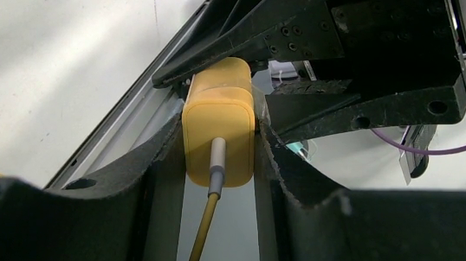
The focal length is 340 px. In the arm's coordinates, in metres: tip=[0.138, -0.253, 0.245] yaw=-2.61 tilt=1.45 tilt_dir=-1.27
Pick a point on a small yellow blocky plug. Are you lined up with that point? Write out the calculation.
Small yellow blocky plug: pixel (218, 120)
Spot straight below the gripper: left of the image
Gap right in the image ≈ -0.020 m (measured in the arm's xy plane; from this camera angle, the point appears right of the landing spot)
Gap up in the image ≈ -0.006 m
Image right, in the arm's axes = (cos(yaw), sin(yaw)) = (cos(-2.61), sin(-2.61)) = (-0.862, -0.507)
Image up, in the arm's axes = (-sin(yaw), cos(yaw)) = (0.507, -0.862)
Move = gap right × image right + gap up × image up = -0.020 × (-0.862, -0.507) + (-0.006) × (0.507, -0.862) = (0.014, 0.015) m
Goal = tip + move = (0.138, -0.253) + (0.014, 0.015) = (0.152, -0.238) m
Length of the move = √(0.014² + 0.015²) = 0.021 m
Lined up (within 0.02 m)? 0.021 ≥ 0.02, so no
